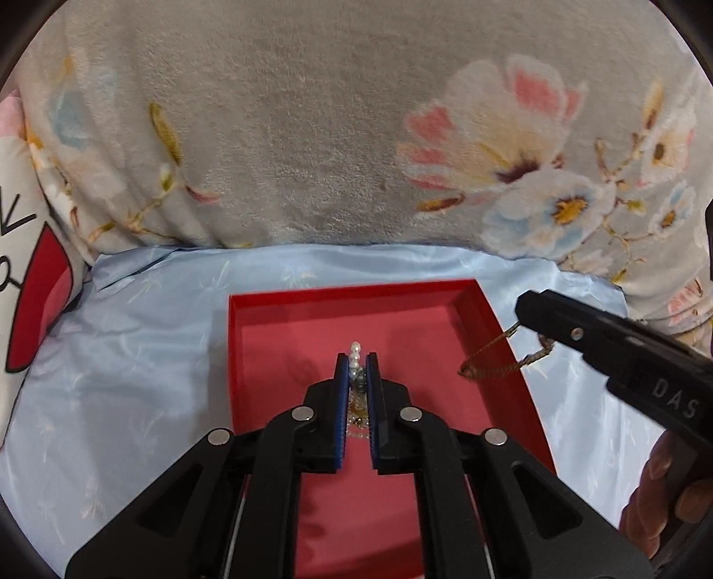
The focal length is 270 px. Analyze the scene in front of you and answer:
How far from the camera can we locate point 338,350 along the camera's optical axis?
248 mm

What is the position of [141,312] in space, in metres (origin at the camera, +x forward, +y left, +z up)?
(0.214, 0.217, -0.024)

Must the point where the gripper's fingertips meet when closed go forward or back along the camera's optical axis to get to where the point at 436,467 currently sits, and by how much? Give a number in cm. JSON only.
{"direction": "back", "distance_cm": 7.4}

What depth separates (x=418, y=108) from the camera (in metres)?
0.191

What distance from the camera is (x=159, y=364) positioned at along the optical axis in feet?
0.643

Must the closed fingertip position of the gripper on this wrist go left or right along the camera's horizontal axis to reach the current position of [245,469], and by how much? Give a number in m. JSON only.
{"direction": "left", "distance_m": 0.033}

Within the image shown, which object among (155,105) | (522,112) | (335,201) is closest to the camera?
(155,105)

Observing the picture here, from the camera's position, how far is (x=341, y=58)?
151 mm

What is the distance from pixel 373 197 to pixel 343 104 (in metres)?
0.110

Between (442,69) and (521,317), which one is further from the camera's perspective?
(442,69)

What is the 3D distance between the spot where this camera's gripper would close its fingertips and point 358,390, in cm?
1.6

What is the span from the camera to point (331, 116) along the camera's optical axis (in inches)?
7.71

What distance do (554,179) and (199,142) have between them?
14.99 inches

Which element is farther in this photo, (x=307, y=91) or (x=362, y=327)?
(x=362, y=327)

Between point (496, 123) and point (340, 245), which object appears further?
point (340, 245)

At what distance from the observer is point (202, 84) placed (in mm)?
146

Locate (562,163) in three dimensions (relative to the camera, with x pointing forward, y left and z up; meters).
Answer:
(0.222, -0.234, 0.143)

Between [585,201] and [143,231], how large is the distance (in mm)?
586

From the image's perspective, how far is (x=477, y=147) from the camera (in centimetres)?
22.3

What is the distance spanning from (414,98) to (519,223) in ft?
0.746

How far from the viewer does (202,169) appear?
217mm

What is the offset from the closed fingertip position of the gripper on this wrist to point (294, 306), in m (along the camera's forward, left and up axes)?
(0.104, 0.054, 0.019)

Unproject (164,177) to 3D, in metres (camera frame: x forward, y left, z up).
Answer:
(0.212, 0.196, 0.114)

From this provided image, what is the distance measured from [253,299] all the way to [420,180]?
0.650 ft

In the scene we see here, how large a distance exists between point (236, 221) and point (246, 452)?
0.867 ft

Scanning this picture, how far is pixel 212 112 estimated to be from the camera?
0.561 ft

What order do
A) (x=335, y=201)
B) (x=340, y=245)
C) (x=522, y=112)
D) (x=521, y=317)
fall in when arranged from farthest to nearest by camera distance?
1. (x=340, y=245)
2. (x=335, y=201)
3. (x=522, y=112)
4. (x=521, y=317)
